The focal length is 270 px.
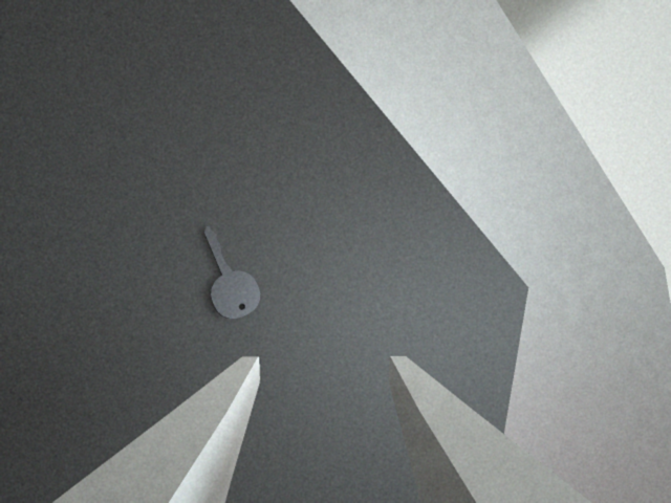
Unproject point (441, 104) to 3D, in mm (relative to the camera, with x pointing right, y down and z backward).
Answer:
(705, -976, -1817)

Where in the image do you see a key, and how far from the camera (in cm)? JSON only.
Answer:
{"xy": [231, 285], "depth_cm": 16.5}

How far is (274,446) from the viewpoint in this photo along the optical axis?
0.158 meters

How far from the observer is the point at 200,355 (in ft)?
0.495

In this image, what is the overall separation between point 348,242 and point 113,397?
167 mm

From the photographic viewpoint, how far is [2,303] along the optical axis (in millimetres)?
118

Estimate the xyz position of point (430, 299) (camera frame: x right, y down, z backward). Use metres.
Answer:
(0.089, 0.045, -0.257)

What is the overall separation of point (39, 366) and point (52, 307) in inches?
0.99

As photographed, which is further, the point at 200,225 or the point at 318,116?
the point at 318,116

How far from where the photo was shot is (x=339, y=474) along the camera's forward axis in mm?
174

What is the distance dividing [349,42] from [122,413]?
1.800 m

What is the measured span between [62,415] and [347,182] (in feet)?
0.719

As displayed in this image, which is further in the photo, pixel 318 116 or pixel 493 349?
pixel 493 349

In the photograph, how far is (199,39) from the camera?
7.81 inches

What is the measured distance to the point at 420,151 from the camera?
155.8 centimetres

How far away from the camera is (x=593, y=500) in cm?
159.7

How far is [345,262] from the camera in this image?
21.7cm
